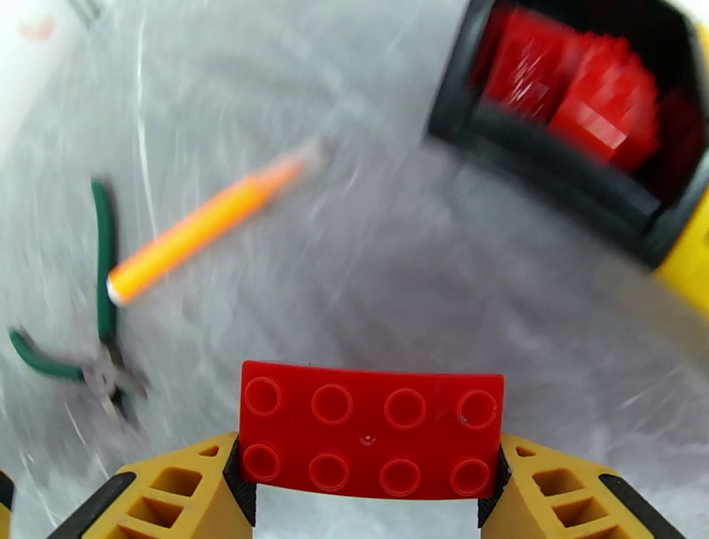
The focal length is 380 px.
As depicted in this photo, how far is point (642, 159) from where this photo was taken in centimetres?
14.1

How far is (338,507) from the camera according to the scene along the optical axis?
138mm

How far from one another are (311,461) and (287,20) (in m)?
0.269

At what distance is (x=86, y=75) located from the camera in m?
0.242

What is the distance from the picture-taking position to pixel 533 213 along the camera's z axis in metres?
0.165

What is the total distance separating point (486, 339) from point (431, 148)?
3.77 inches

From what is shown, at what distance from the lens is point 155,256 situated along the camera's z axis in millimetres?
162

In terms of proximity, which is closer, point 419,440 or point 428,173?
point 419,440

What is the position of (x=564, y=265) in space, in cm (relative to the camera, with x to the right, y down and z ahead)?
(9.4, -0.3, 15.7)

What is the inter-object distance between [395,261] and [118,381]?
151 mm

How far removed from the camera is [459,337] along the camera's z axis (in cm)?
15.4

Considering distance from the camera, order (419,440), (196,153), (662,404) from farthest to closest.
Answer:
(196,153)
(662,404)
(419,440)

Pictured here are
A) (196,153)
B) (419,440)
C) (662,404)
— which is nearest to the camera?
(419,440)

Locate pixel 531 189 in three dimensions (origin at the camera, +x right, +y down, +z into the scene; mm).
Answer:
(68, -34, 140)

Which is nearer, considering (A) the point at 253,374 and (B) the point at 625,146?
(A) the point at 253,374

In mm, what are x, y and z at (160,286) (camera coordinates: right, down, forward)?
(-105, 8, 172)

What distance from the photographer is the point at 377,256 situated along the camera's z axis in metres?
0.166

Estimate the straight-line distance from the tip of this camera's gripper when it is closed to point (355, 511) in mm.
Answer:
72

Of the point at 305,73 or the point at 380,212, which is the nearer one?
the point at 380,212

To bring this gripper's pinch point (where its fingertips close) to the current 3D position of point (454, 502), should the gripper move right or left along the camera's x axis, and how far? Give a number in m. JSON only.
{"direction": "right", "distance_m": 0.036}

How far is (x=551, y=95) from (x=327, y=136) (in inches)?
4.52

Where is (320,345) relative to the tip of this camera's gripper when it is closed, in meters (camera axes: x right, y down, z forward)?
(-0.021, -0.018, 0.068)

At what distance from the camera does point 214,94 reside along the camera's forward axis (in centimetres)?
20.4

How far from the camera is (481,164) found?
14.4 centimetres

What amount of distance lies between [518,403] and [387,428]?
93 mm

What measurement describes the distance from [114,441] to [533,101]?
27.3 centimetres

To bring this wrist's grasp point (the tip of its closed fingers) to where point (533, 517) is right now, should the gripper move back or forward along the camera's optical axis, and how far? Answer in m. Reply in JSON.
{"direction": "back", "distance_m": 0.037}
